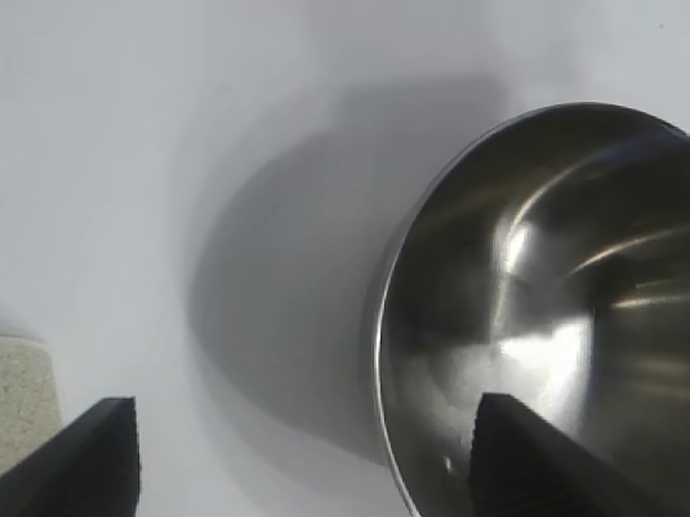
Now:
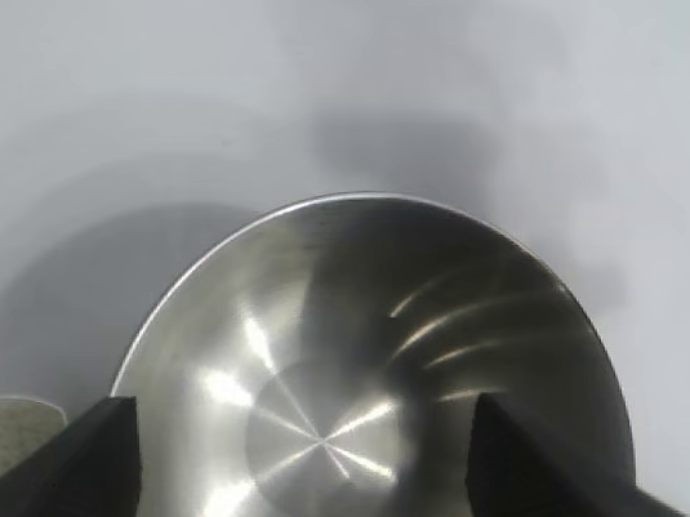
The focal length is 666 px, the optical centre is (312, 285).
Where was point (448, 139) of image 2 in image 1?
[450, 93]
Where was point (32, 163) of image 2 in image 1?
[20, 101]
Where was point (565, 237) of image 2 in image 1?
hidden
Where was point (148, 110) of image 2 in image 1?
[142, 50]
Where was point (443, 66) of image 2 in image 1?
[448, 16]
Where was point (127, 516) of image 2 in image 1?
on the gripper
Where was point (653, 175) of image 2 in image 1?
hidden
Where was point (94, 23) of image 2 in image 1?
out of view
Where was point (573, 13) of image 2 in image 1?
out of view
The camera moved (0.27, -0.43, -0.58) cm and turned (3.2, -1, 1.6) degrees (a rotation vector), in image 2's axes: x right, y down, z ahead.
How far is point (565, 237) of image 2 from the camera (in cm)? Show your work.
In image 1: hidden, so can't triangulate
Depth by eye ≈ 38.0 cm
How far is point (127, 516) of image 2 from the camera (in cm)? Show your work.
In image 1: it moves with the camera, so can't triangulate
Depth by eye ≈ 11.5 cm
